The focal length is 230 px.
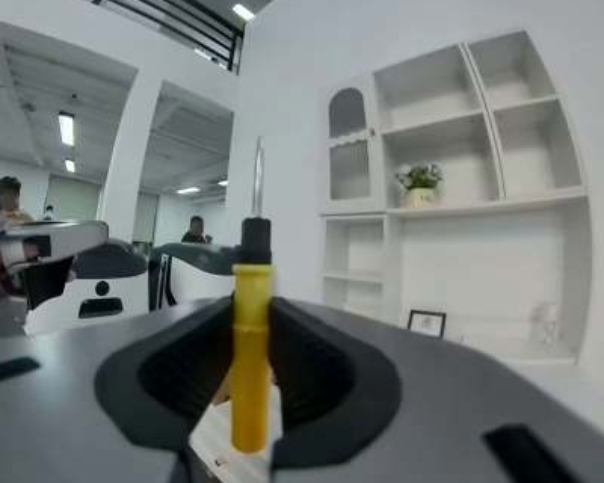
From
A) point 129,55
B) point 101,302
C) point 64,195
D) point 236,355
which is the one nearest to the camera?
point 236,355

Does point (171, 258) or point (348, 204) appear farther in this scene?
point (171, 258)

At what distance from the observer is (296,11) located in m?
1.438

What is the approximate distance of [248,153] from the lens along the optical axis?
68.67 inches

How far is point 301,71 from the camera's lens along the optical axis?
4.642ft

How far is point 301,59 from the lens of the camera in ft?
4.633

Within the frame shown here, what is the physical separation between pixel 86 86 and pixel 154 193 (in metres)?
4.422

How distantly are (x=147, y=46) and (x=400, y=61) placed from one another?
191.3cm

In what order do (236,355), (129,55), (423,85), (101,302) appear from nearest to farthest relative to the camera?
1. (236,355)
2. (101,302)
3. (423,85)
4. (129,55)

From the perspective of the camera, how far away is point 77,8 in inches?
23.30

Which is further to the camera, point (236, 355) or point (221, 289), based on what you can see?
point (221, 289)

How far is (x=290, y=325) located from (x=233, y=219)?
1.832m

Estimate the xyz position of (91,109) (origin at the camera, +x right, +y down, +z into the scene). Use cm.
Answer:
(-260.8, -153.4, 175.0)

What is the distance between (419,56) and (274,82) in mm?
1276

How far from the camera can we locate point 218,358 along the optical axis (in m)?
0.102

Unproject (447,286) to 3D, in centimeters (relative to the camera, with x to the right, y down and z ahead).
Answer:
(62.4, 21.0, 95.1)

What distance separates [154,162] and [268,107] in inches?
132.06

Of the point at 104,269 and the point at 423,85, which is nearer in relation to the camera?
the point at 104,269

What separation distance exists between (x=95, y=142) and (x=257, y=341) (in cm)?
454.0

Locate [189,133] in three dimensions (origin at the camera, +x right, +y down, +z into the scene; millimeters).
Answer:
(-1574, -1491, 2691)

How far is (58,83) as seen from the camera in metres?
1.172

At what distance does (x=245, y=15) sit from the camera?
3.226 m

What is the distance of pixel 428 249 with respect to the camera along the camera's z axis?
100.2 centimetres
